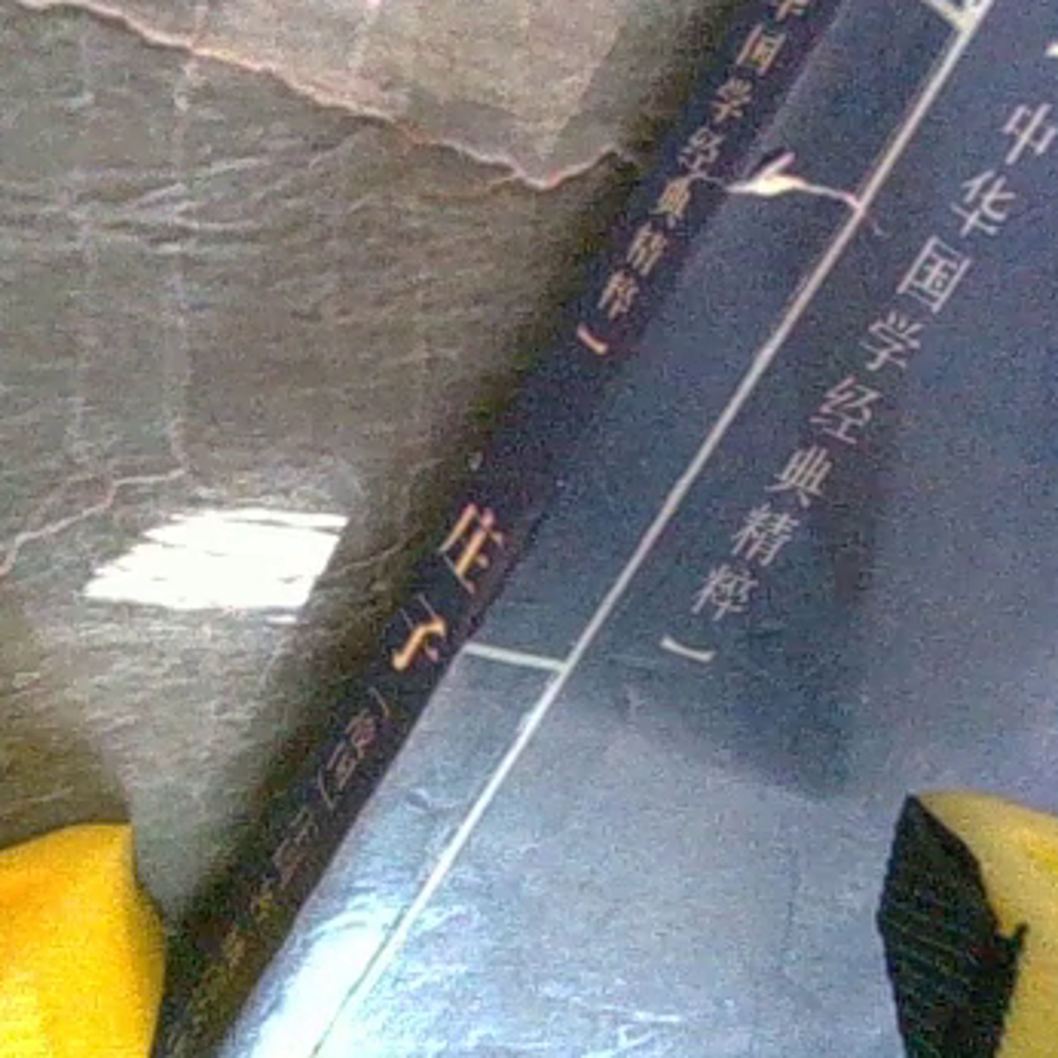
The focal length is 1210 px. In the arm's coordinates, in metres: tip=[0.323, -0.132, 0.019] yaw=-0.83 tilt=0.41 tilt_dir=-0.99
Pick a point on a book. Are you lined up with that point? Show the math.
Book: at (1035, 331)
Where the gripper would land: (526, 852)
Offset right in the picture: about 0.042 m
Offset up in the picture: about 0.037 m
Picture right, in the arm's axes = (cos(yaw), sin(yaw)) = (cos(-0.83), sin(-0.83)) = (0.675, -0.738)
Picture up, in the arm's axes = (-sin(yaw), cos(yaw)) = (0.738, 0.675)
Move = offset right * picture right + offset up * picture up = 0.042 * (0.675, -0.738) + 0.037 * (0.738, 0.675) = (0.056, -0.006) m
Target = tip + move = (0.323, -0.132) + (0.056, -0.006) = (0.379, -0.138) m
Distance to move = sqrt(0.056^2 + (-0.006)^2) = 0.056 m
Lined up (within 0.02 m)? 0.056 >= 0.02, so no
